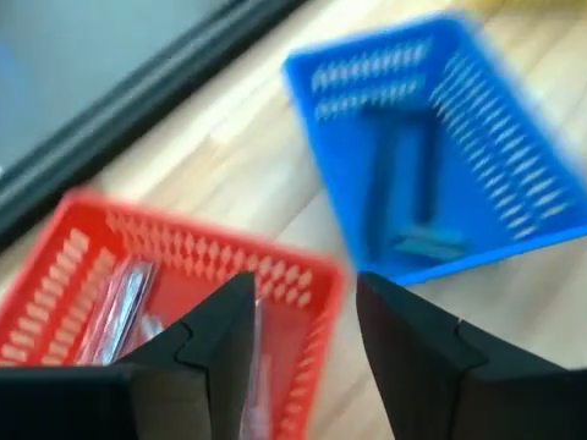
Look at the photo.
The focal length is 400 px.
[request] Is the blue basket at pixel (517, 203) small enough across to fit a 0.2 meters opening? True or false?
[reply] True.
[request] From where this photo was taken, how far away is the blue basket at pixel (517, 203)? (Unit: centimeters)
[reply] About 21.9 centimeters.
